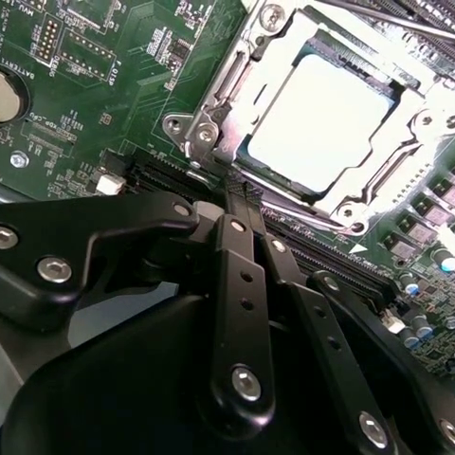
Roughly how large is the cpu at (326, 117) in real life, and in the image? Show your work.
Actual size ≈ 4.4 cm
Endpoints: (288, 178), (354, 75)
Apparent size = √((354 - 288)² + (178 - 75)²) = 122 px
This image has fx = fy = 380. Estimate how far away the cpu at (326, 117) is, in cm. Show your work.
Distance = focal length · actual size / apparent size = 380 · 4.4 / 122 = 13.7 cm
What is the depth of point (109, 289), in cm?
10.0
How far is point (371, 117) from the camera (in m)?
0.14
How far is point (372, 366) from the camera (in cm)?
9.6
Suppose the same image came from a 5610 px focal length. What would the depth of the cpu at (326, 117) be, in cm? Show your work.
Distance = focal length · actual size / apparent size = 5610 · 4.4 / 122 = 202.3 cm
